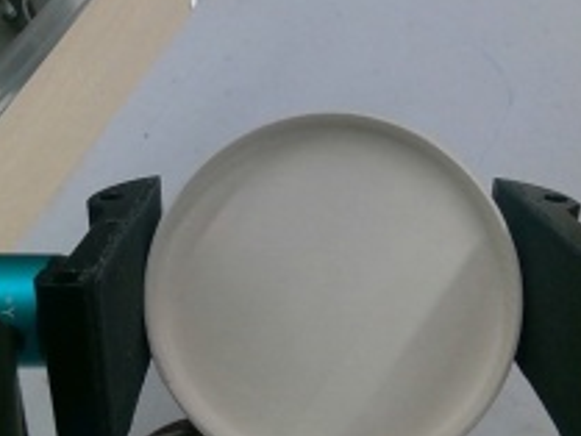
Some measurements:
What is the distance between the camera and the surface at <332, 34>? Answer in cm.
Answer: 37.9 cm
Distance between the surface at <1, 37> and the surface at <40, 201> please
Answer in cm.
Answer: 91.0 cm
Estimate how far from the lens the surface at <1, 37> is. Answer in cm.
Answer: 112.8 cm
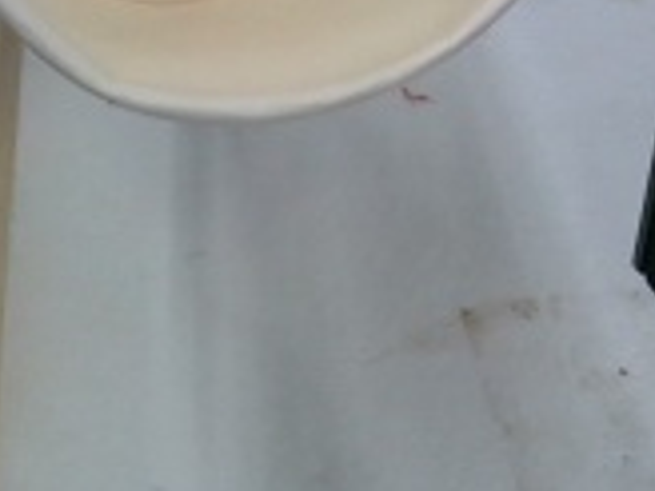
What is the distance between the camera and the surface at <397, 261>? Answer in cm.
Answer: 27.8 cm
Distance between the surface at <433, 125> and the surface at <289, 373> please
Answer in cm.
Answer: 10.9 cm
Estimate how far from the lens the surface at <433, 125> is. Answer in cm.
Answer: 31.2 cm
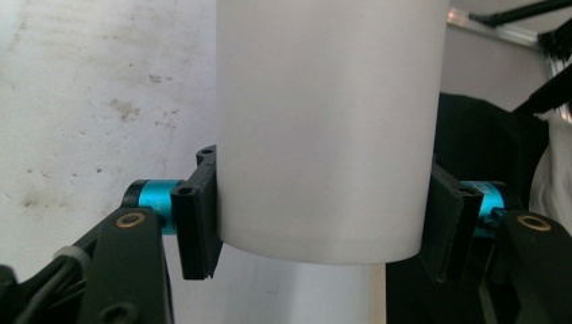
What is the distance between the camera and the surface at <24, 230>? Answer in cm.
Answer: 16.5 cm
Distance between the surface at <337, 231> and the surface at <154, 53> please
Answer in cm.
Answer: 21.0 cm
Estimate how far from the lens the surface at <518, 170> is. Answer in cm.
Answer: 33.8 cm
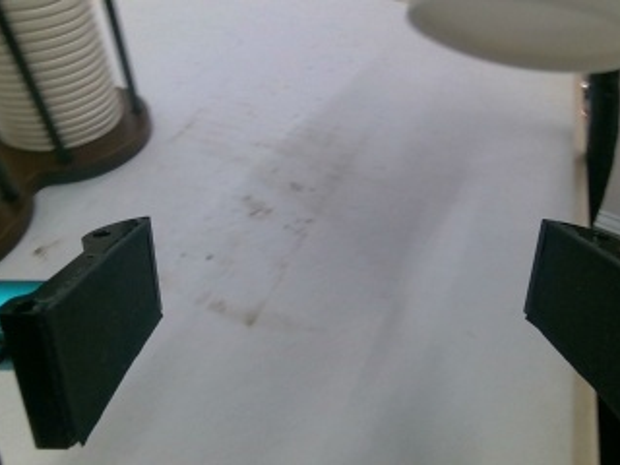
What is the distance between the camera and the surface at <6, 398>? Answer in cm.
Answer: 16.4 cm
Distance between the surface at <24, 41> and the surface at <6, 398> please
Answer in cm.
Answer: 17.2 cm
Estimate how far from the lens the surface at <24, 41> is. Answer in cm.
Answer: 21.1 cm
